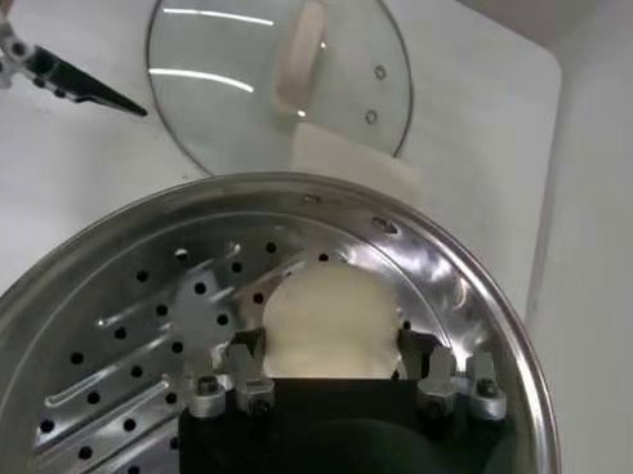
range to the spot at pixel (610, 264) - 43 cm
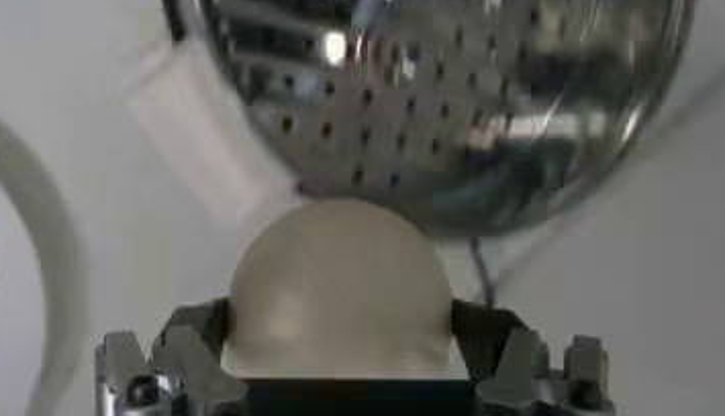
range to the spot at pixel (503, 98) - 42 cm
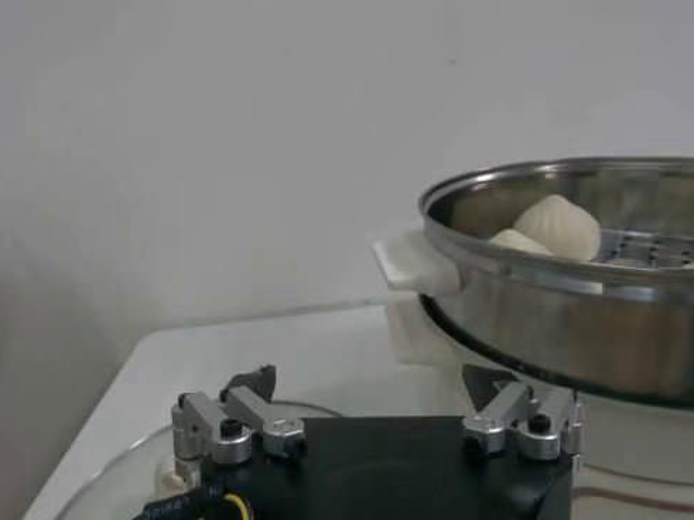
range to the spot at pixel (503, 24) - 57 cm
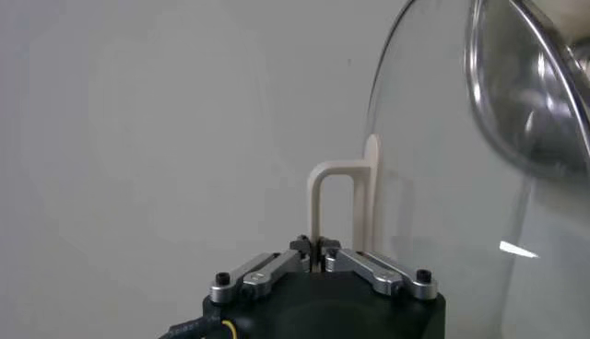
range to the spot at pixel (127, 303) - 59 cm
